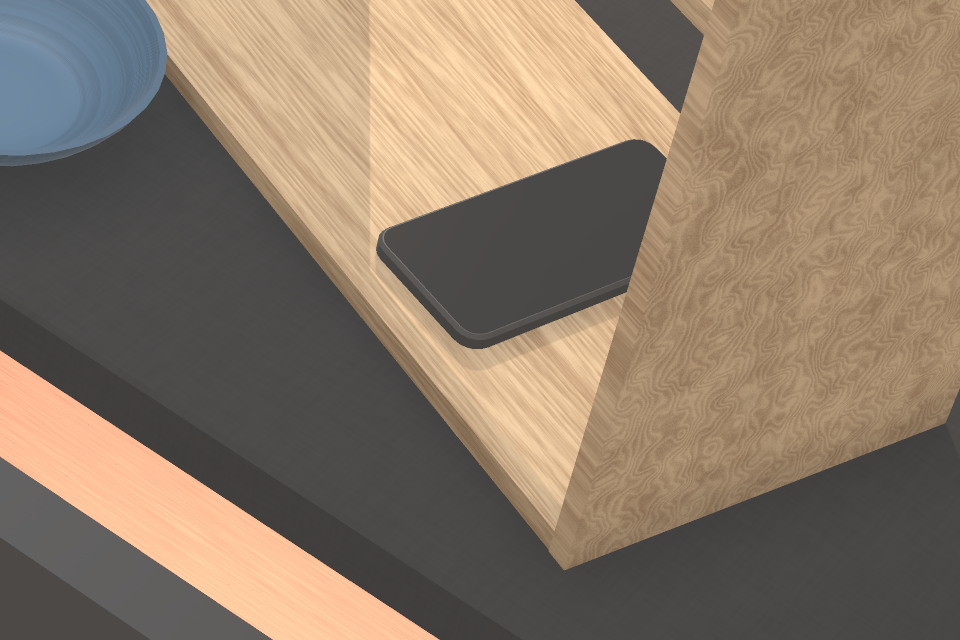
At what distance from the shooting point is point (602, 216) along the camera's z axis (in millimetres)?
1341

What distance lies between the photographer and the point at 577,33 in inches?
56.54

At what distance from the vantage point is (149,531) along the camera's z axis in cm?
242.3

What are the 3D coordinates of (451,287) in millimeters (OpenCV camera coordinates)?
(-11, -13, 1294)

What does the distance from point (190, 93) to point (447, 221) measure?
12.8 centimetres

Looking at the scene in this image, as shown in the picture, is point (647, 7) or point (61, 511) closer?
point (61, 511)

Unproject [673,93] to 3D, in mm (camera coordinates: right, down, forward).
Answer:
(84, -98, 1436)

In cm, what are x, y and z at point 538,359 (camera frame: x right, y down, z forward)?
(2.3, 1.5, 128.6)

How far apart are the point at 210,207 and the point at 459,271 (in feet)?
0.35

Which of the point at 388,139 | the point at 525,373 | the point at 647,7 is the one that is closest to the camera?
the point at 525,373

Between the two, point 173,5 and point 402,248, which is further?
point 173,5

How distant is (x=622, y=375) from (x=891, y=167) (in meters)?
0.12

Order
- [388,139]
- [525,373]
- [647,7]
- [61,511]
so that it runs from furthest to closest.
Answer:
[647,7], [388,139], [525,373], [61,511]

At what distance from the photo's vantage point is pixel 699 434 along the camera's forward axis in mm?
1212

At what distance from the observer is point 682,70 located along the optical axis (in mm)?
1448

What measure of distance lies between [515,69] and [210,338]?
0.697ft

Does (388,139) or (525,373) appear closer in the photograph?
(525,373)

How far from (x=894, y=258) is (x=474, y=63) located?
0.27 m

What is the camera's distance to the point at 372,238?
131.8cm

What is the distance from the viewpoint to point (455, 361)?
4.190 feet

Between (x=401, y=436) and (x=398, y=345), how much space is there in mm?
42

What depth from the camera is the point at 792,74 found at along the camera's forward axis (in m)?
1.08

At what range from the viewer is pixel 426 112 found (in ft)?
4.53
